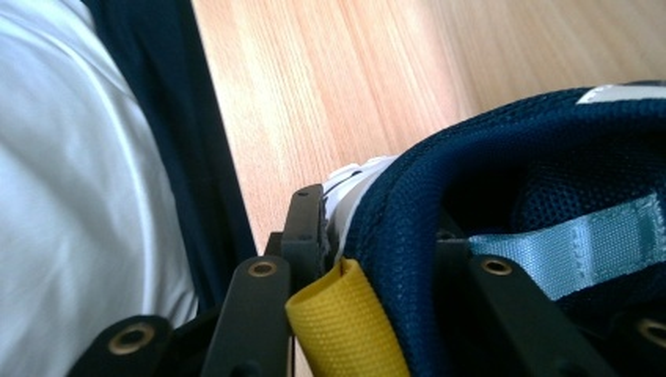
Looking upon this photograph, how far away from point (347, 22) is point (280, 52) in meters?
0.04

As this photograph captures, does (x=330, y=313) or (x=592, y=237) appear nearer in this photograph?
(x=330, y=313)

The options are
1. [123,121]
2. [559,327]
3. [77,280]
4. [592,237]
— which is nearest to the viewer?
[559,327]

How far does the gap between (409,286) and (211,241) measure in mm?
180

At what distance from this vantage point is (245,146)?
189mm

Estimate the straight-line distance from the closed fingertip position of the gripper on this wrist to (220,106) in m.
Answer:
0.12

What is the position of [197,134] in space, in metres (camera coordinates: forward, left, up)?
(0.228, 0.090, 0.037)

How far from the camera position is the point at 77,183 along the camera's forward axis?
0.17 m

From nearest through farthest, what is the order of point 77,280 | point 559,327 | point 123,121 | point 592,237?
1. point 559,327
2. point 592,237
3. point 77,280
4. point 123,121

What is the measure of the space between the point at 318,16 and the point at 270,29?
0.03 m

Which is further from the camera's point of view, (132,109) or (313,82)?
(132,109)

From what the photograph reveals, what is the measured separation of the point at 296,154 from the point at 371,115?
0.155 ft

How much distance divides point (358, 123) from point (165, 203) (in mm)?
131

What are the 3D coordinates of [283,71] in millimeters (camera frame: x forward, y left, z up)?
(196, 28, 68)

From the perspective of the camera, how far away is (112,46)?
23.1 cm

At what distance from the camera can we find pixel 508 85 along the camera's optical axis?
0.19 m

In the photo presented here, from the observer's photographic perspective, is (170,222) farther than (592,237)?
Yes

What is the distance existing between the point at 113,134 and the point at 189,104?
2.03 inches

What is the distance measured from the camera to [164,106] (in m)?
0.23

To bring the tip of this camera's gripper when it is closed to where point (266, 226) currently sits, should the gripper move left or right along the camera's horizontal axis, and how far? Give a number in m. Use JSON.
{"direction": "left", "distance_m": 0.044}

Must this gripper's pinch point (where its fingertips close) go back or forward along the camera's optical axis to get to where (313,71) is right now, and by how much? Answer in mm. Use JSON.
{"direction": "forward", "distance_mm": 83}

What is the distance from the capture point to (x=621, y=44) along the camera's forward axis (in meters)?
0.19

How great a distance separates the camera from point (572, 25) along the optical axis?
0.19m

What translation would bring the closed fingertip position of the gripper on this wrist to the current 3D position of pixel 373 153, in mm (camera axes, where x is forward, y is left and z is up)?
(74, -14, 28)

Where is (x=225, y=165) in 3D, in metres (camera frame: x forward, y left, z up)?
(0.224, 0.070, 0.016)

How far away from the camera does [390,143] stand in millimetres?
187

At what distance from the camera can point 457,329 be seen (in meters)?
0.07
